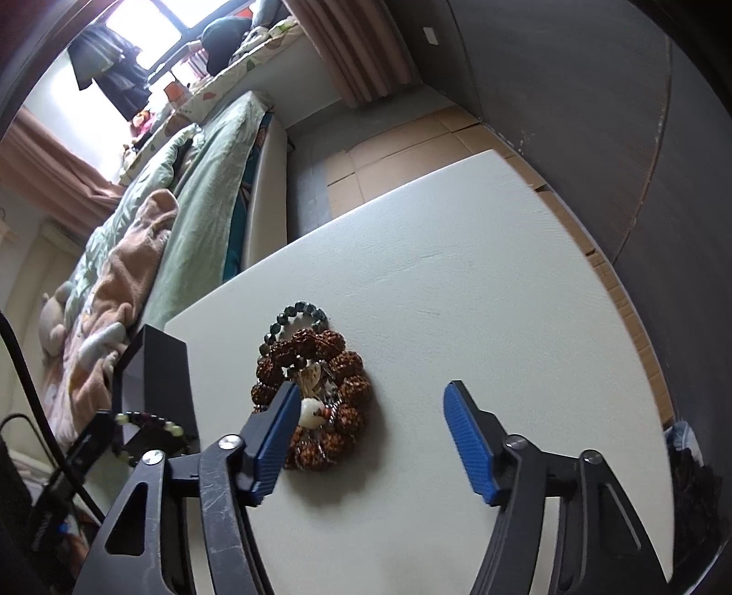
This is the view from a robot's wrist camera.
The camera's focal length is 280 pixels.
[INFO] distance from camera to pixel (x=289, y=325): 213 mm
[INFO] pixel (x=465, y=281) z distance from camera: 166 mm
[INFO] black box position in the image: (x=160, y=375)
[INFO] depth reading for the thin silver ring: not found
